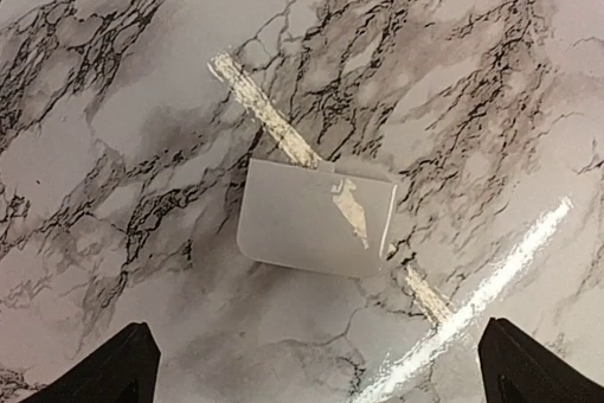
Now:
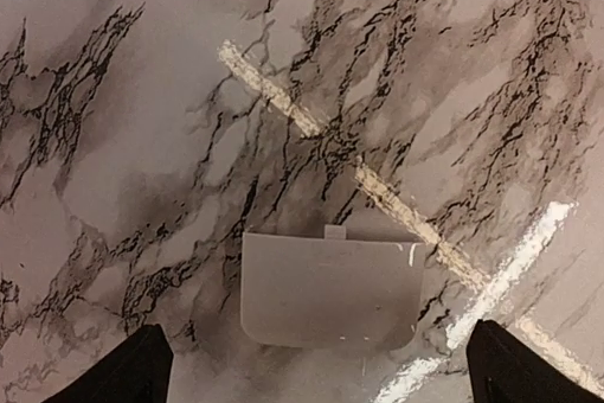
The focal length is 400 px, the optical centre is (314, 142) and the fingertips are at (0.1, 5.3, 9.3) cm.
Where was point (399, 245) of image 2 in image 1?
[380, 183]
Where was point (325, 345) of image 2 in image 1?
[307, 268]
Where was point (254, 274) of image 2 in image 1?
[254, 194]
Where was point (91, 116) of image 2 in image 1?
[130, 57]
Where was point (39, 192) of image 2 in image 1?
[69, 117]
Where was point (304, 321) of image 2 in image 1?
[293, 242]
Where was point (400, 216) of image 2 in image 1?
[380, 164]
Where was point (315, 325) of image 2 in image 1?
[301, 247]
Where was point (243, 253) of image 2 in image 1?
[247, 177]
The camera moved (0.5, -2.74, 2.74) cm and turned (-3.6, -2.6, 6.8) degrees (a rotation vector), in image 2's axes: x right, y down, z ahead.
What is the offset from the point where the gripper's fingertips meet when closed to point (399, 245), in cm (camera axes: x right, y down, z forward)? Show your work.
Same point in image 1: (380, 183)
Lens distortion: small
Corrected for the turn = (380, 183) rotated by (3.6, 2.6, -6.8) degrees = (401, 149)
Disparity in y = 149 − 245 = -96 px
Pixels from centre = 149 − 142 = 7 px
Depth = (focal length × move down − pixels from centre × move ahead) / disparity = (400 × (-2.74) − 7 × 2.74) / (-96) = (-1096 − 19.18) / (-96) = -1115.18 / (-96) = 11.6 cm
Right of the camera = (x − centre x) × depth / focal length = (399 − 314) × 11.6 / 400 = 2.5 cm
Down from the camera = (y − centre y) × depth / focal length = (245 − 142) × 11.6 / 400 = 3.0 cm
Offset = (right, down, depth) − fingertips = (2.5, 3.0, 11.6) − (0.1, 5.3, 9.3) = (2.4, -2.3, 2.3) cm
If I closed now, would that point be between the fingertips? no
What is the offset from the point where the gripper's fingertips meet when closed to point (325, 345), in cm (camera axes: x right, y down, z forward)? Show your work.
Same point in image 1: (307, 268)
Lens distortion: too large to triangulate
Depth by eye ≈ 11.3 cm
Right of the camera ≈ 0.3 cm
Down from the camera ≈ 6.3 cm
Offset = (right, down, depth) − fingertips = (0.3, 6.3, 11.3) − (0.1, 5.3, 9.3) = (0.2, 1.0, 2.0) cm
If I closed now, would that point be between the fingertips? maybe
